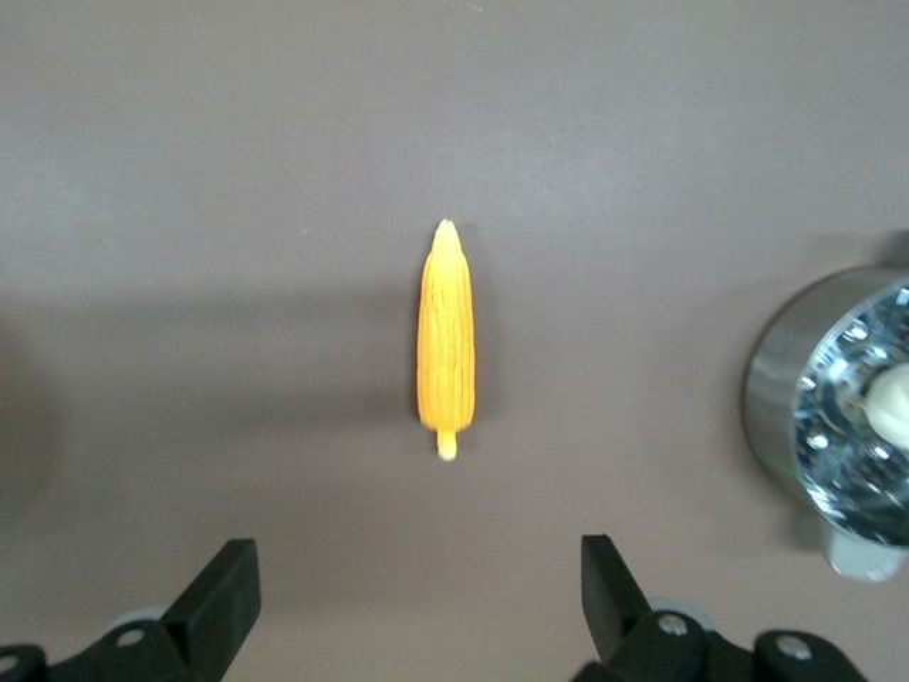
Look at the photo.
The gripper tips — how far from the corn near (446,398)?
29.9 centimeters
